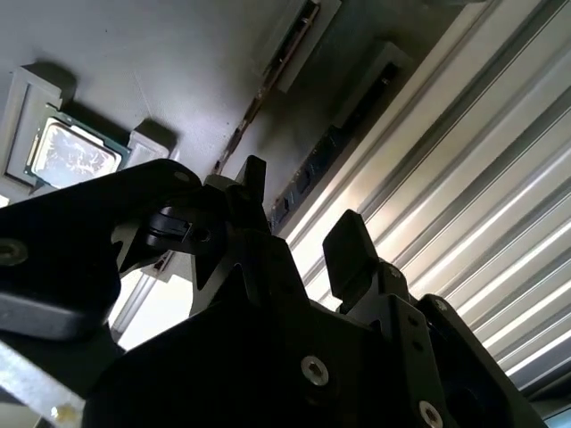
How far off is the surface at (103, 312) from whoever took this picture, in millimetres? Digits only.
66
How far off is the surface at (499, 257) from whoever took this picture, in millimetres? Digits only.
207
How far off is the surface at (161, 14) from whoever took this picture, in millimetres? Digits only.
137
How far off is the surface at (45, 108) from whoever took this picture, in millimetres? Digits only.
145
